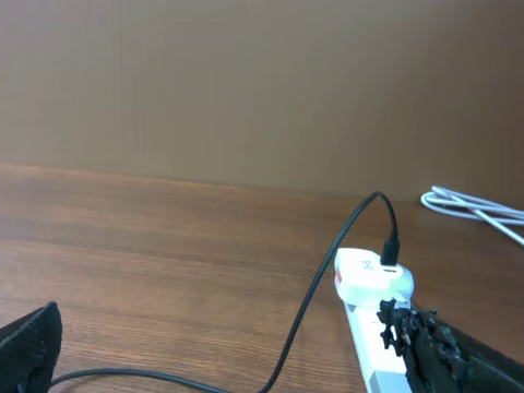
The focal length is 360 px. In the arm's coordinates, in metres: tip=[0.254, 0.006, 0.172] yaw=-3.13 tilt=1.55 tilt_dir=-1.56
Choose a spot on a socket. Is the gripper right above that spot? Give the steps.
Socket: pixel (359, 337)
Spot straight below the gripper: below the picture
Offset right in the picture ≈ 0.130 m
Offset up in the picture ≈ 0.164 m
Picture right, in the arm's axes = (cos(yaw), sin(yaw)) = (cos(-3.13), sin(-3.13)) = (-1.000, -0.012)
Picture up, in the arm's axes = (-sin(yaw), cos(yaw)) = (0.012, -1.000)
Move = offset right × picture right + offset up × picture up = 0.130 × (-1.000, -0.012) + 0.164 × (0.012, -1.000) = (-0.128, -0.166) m
New position = tip + move = (0.254, 0.006) + (-0.128, -0.166) = (0.126, -0.160) m
Distance to move = √((-0.128)² + (-0.166)²) = 0.210 m
Lined up (within 0.02 m)? 0.210 ≥ 0.02, so no
